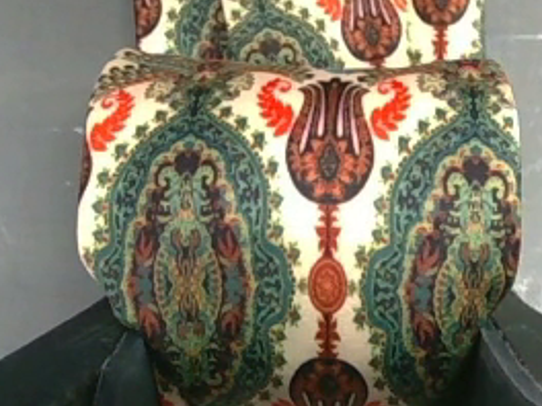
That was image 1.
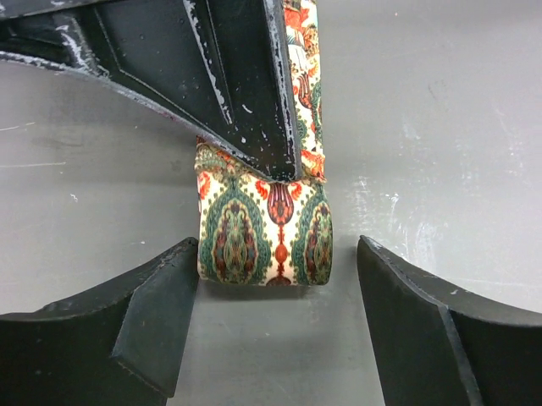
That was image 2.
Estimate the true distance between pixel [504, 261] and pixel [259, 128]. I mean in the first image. About 0.036 m, straight-line.
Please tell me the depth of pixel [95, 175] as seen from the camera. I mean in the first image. Depth: 0.101 m.
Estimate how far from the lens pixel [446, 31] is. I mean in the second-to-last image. It's roughly 0.141 m from the lens.
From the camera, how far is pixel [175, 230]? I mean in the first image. 0.101 m from the camera.
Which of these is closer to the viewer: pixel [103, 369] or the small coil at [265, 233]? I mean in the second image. Closer: pixel [103, 369]
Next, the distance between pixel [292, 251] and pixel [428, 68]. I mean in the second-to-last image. Roughly 0.032 m in a straight line.
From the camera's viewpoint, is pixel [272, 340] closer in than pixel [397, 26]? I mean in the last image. Yes
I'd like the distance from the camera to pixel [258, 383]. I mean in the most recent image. The depth is 0.142 m.
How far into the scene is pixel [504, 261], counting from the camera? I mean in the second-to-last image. Close to 0.102 m.
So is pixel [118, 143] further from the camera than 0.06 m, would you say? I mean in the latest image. Yes
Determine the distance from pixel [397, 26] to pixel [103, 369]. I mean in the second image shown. Around 0.196 m.
